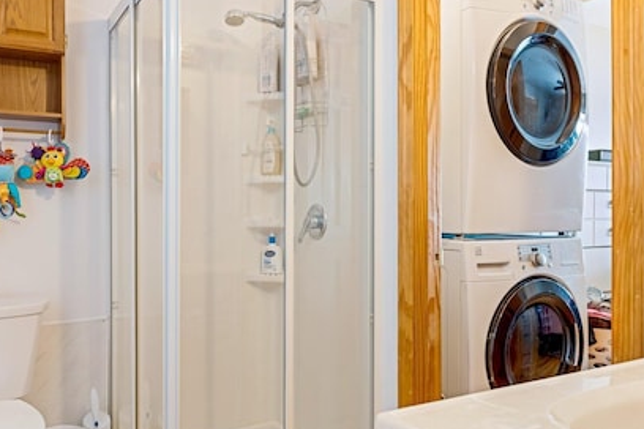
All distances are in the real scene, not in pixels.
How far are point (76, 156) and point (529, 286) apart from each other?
200cm

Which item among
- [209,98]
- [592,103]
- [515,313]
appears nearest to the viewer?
[209,98]

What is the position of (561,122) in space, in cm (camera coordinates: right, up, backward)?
(103, 40, -250)

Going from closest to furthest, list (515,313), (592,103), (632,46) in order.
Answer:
(632,46)
(515,313)
(592,103)

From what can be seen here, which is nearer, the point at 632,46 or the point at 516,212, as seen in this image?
the point at 632,46

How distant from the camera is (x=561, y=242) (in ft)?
8.17

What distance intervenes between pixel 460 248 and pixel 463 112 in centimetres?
53

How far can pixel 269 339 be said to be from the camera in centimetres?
202

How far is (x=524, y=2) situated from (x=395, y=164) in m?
0.92

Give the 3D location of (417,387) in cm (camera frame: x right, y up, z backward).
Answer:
(33, -61, -195)

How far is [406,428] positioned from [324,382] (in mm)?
1399

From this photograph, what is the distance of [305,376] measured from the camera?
2039 millimetres

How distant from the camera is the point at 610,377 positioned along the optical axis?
101 cm

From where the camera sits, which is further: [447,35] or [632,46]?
[447,35]

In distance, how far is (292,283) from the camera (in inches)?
76.9

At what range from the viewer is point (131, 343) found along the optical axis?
81.6 inches

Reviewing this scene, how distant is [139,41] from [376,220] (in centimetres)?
112

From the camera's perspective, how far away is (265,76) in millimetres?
2015

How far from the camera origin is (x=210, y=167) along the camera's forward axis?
1.91 metres

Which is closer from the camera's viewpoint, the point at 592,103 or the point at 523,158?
the point at 523,158

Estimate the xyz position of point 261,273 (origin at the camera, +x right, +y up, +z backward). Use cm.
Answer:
(-23, -22, -201)

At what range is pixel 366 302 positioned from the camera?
2.13 meters

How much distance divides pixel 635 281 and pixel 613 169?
28 centimetres
